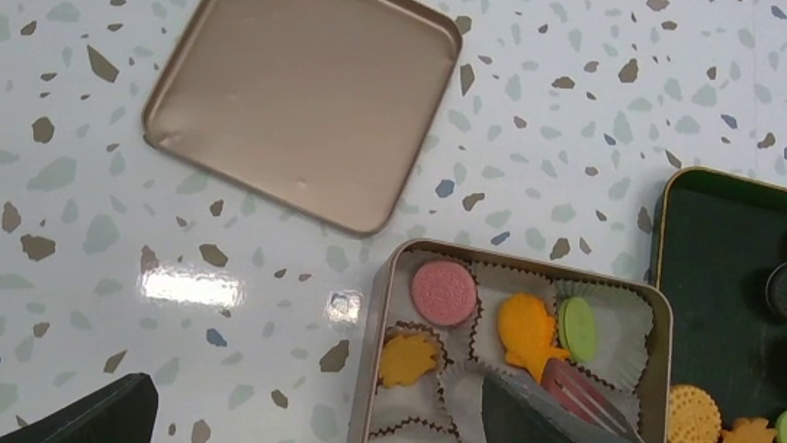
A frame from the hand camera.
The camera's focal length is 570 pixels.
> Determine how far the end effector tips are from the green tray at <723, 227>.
41.7 centimetres from the fingertips.
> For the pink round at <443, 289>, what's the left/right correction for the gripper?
7.2 centimetres right, more or less.
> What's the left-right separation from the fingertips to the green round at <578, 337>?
Around 16.1 centimetres right.
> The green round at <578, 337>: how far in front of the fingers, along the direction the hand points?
That'd be 14.3 centimetres.
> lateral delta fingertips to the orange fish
Around 12.8 centimetres right.
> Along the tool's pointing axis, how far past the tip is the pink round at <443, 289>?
About 16.5 centimetres.
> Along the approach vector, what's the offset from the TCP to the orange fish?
I'd say 14.9 centimetres.
